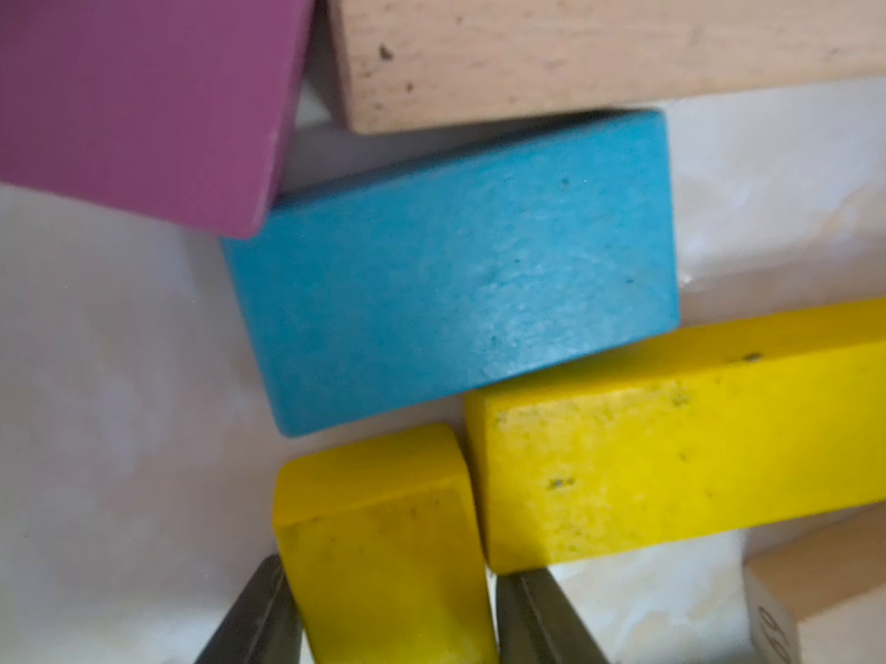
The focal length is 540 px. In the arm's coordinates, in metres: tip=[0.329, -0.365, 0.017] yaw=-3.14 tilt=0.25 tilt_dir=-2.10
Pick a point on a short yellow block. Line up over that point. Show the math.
Short yellow block: pixel (386, 552)
Spot straight below the gripper: (394, 585)
Offset right in the picture ~ -0.003 m
Offset up in the picture ~ 0.017 m
Picture right, in the arm's axes = (cos(yaw), sin(yaw)) = (cos(-3.14), sin(-3.14)) = (-1.000, -0.002)
Picture up, in the arm's axes = (-sin(yaw), cos(yaw)) = (0.002, -1.000)
Move = offset right * picture right + offset up * picture up = -0.003 * (-1.000, -0.002) + 0.017 * (0.002, -1.000) = (0.003, -0.017) m
Target = tip + move = (0.329, -0.365) + (0.003, -0.017) = (0.332, -0.382) m
Length of the move = sqrt(0.003**2 + (-0.017)**2) = 0.017 m
Already lined up (within 0.02 m)? 0.017 < 0.02, so yes
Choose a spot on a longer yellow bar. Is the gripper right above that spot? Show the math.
Longer yellow bar: pixel (742, 419)
Spot straight below the gripper: (394, 585)
Offset right in the picture ~ 0.054 m
Offset up in the picture ~ 0.032 m
Picture right, in the arm's axes = (cos(yaw), sin(yaw)) = (cos(-3.14), sin(-3.14)) = (-1.000, -0.002)
Picture up, in the arm's axes = (-sin(yaw), cos(yaw)) = (0.002, -1.000)
Move = offset right * picture right + offset up * picture up = 0.054 * (-1.000, -0.002) + 0.032 * (0.002, -1.000) = (-0.054, -0.032) m
Target = tip + move = (0.329, -0.365) + (-0.054, -0.032) = (0.275, -0.397) m
Length of the move = sqrt((-0.054)**2 + (-0.032)**2) = 0.063 m
Lined up (within 0.02 m)? 0.063 >= 0.02, so no
